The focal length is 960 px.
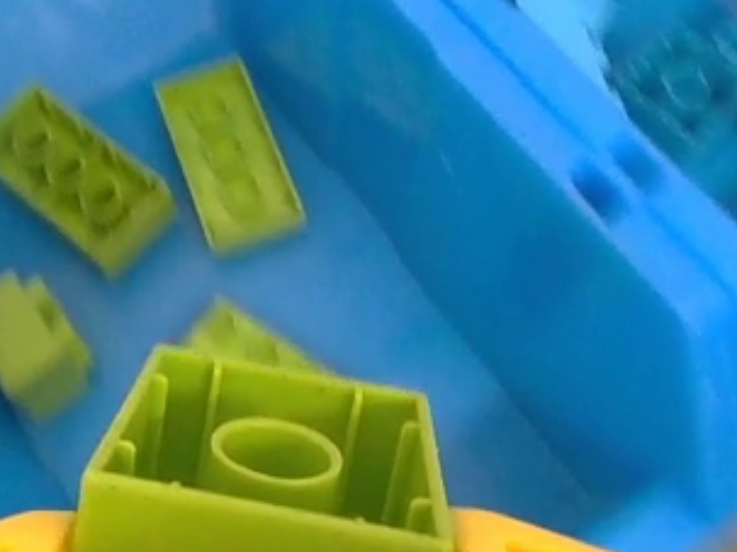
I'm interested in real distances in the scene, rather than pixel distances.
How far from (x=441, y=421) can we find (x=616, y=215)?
11.2cm

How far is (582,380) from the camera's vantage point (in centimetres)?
24.4

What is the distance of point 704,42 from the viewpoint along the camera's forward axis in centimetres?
31.8

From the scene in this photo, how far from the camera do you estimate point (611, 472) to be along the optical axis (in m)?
0.26

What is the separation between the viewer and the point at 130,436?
0.09m

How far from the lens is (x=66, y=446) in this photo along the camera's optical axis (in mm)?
282

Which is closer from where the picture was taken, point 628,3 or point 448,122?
point 448,122

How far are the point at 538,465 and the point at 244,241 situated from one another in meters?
0.11

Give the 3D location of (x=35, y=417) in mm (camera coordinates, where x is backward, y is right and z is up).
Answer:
(-278, -99, -42)

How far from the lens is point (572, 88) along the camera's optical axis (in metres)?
0.21

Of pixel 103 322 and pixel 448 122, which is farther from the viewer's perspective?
pixel 103 322

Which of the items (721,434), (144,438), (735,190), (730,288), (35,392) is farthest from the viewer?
(735,190)

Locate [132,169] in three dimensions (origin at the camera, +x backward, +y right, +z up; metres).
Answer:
(-0.294, -0.074, 0.034)

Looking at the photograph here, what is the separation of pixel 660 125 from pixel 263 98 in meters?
0.13

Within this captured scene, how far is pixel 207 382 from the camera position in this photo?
0.10 metres

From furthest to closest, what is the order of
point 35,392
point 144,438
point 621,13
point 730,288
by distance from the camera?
1. point 621,13
2. point 35,392
3. point 730,288
4. point 144,438

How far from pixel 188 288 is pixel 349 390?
8.11 inches

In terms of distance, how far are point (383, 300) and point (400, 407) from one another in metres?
0.20

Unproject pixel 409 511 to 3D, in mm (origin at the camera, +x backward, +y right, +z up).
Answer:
(-91, 4, -22)

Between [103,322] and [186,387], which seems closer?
[186,387]

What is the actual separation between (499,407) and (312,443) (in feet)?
0.66

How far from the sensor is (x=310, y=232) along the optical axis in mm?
313

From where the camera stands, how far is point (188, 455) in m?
0.10
